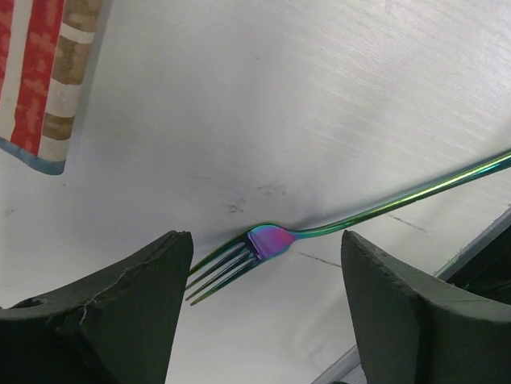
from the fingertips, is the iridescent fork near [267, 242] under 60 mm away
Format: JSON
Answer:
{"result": true}
